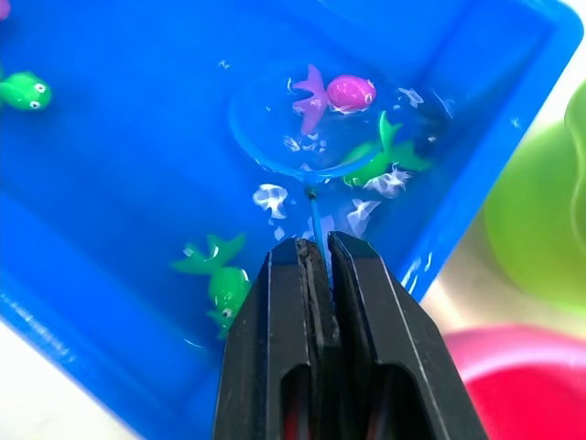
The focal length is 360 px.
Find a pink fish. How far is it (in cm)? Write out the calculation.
Location: (342, 91)
Opposite edges: (292, 106), (359, 77)
Size in the image = √((359 - 292)² + (106 - 77)²) = 73 px
True size ≈ 3.7 cm
Distance from the camera = focal length · true size / size in the image = 360 · 3.7 / 73 = 18.2 cm
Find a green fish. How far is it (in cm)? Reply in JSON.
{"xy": [385, 158], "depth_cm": 17.2}
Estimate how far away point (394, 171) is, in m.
0.172
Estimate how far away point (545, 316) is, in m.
0.183
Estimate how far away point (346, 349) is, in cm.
6.4
